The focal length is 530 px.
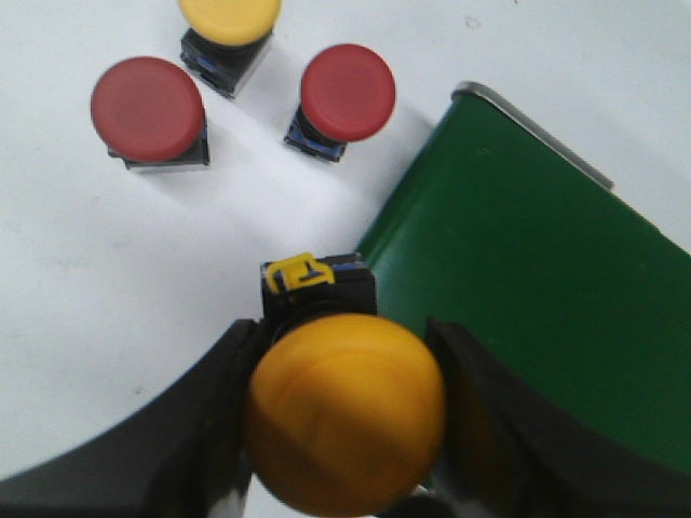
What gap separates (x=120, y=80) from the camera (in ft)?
0.622

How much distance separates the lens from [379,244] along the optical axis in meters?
0.216

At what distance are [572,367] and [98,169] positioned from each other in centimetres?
23.7

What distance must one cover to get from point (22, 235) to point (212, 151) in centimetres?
9.6

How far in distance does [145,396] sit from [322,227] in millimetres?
121

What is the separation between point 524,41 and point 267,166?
165mm

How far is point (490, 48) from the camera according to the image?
0.988 feet

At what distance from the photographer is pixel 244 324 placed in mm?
118

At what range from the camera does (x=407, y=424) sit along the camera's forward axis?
95 mm

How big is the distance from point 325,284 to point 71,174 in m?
0.186

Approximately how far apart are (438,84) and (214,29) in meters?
0.140

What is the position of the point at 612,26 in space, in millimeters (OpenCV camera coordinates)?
(158, -124, 317)

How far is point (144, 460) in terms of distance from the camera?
65 millimetres

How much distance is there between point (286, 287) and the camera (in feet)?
0.405

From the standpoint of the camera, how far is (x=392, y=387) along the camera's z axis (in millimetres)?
95

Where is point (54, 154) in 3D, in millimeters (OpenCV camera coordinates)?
(-138, -38, 253)

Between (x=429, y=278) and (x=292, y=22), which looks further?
(x=292, y=22)

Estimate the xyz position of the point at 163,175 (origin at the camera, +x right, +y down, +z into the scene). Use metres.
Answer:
(-0.091, -0.030, 0.264)

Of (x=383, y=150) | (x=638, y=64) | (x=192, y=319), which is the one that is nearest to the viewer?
(x=192, y=319)

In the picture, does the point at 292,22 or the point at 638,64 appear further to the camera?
the point at 638,64

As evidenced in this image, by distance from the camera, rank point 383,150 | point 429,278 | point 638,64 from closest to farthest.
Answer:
point 429,278
point 383,150
point 638,64

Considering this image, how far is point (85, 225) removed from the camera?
0.256 m

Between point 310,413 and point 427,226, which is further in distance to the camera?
point 427,226
